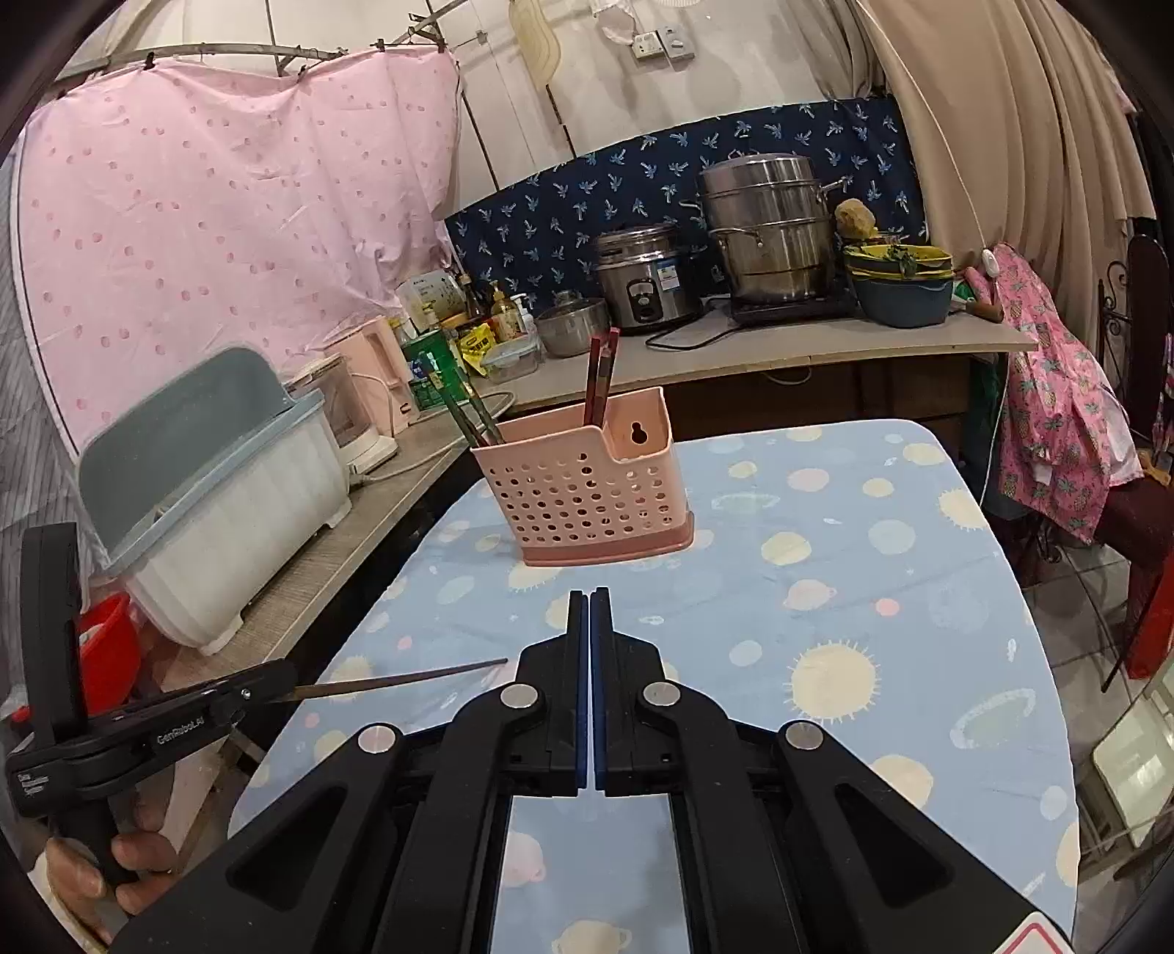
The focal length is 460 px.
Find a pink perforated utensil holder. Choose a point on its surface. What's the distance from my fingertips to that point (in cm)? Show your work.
Where the fingertips would meet: pixel (593, 619), depth ≈ 12.9 cm
Pink perforated utensil holder: pixel (580, 494), depth ≈ 42.2 cm
Forward = object depth - fingertip depth = 42.2 - 12.9 = 29.3 cm
Right of the fingertips ≈ -0.9 cm
Down from the fingertips ≈ -3.5 cm
Distance = √(forward² + right² + down²) = √(29.3² + (-0.9)² + (-3.5)²) = 29.5 cm
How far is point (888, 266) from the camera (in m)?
0.614
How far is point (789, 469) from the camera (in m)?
0.484
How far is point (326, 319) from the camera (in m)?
0.877
